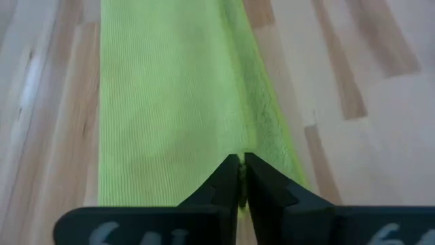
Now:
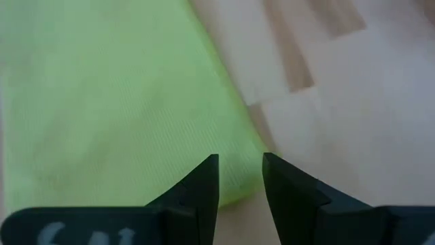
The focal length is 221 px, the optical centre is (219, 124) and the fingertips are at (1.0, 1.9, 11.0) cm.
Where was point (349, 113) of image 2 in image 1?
[398, 145]
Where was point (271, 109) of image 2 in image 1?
[325, 131]
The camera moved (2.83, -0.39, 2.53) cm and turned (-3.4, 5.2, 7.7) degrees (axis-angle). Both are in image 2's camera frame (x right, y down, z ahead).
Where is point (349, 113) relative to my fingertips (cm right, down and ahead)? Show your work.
Same point in image 1: (398, 145)
Lens distortion: small, but the point shifts too little to triangulate reliably
Depth by eye ≈ 12.5 cm
Right of the camera = (x − centre x) × depth ÷ focal length = (349 − 219) × 12.5 ÷ 221 = 7.4 cm
Down from the camera = (y − centre y) × depth ÷ focal length = (113 − 124) × 12.5 ÷ 221 = -0.6 cm
Offset = (right, down, depth) − fingertips = (7.4, -0.6, 12.5) − (1.0, 1.9, 11.0) = (6.4, -2.5, 1.5) cm
Between the fingers? no
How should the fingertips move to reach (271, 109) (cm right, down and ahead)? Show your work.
Same point in image 1: (325, 131)
Lens distortion: small
Without the rotation = (325, 131) rotated by (3.4, -5.2, -7.7) degrees = (301, 105)
Shift in x = 301 − 271 = 30 px
Pixels from centre = 301 − 219 = 82 px
Depth = (focal length × move right − pixels from centre × move ahead) ÷ shift = (221 × 2.83 − 82 × 2.53) ÷ 30 = (625.43 − 207.46) ÷ 30 = 417.97 ÷ 30 = 13.9 cm
Right of the camera = (x − centre x) × depth ÷ focal length = (271 − 219) × 13.9 ÷ 221 = 3.3 cm
Down from the camera = (y − centre y) × depth ÷ focal length = (109 − 124) × 13.9 ÷ 221 = -0.9 cm
Offset = (right, down, depth) − fingertips = (3.3, -0.9, 13.9) − (1.0, 1.9, 11.0) = (2.3, -2.8, 2.9) cm
Between the fingers? no
